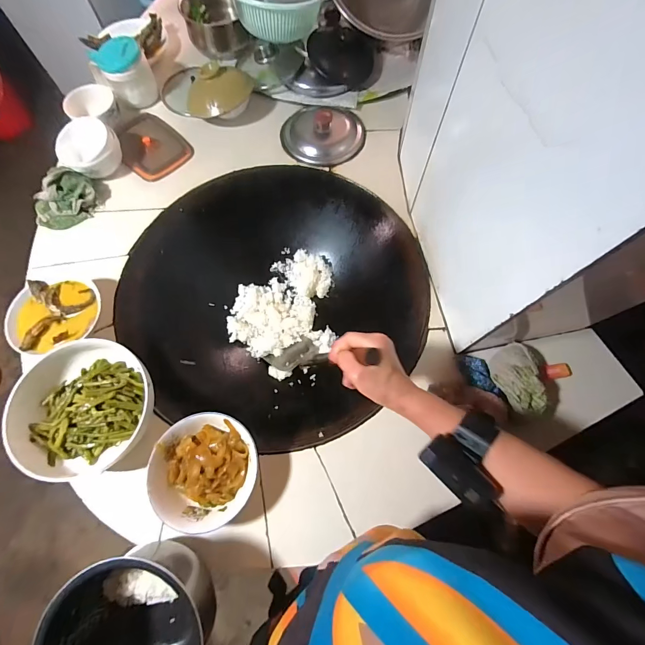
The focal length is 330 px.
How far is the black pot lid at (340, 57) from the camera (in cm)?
74.8
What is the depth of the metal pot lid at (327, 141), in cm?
74.2
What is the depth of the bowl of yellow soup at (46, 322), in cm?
58.0
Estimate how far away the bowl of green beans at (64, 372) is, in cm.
51.3
